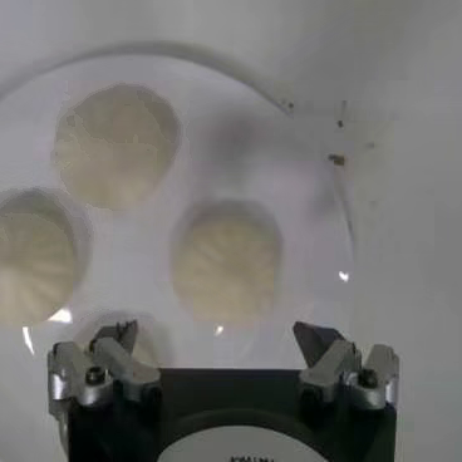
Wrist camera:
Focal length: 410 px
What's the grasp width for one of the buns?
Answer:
Approximately 3.7 inches.
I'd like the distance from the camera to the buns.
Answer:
Approximately 11.8 inches.
